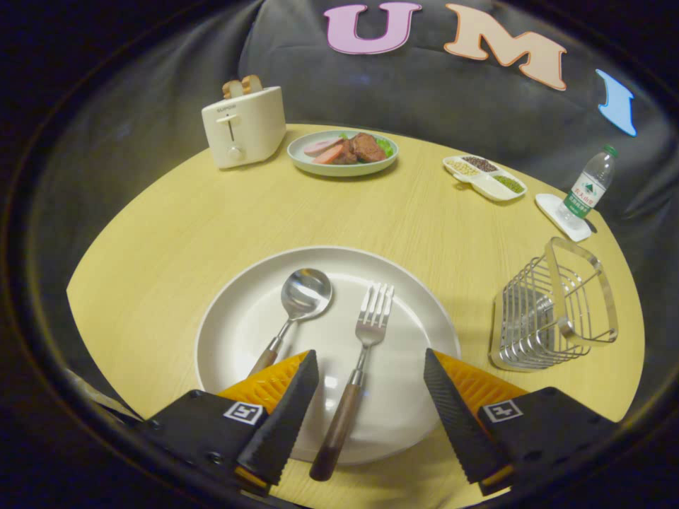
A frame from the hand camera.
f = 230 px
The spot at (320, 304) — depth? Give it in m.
0.204 m or so.
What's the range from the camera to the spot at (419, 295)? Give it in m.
About 0.196 m.
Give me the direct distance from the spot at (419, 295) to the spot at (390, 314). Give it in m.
Just about 0.032 m.
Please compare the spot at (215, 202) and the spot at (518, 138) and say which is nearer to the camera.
It's the spot at (215, 202).
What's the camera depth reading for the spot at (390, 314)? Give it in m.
Maybe 0.198 m.
